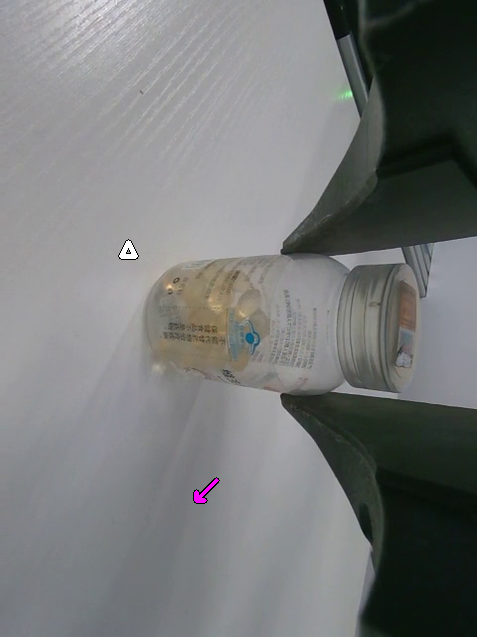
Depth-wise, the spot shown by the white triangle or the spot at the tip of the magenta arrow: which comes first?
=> The spot shown by the white triangle.
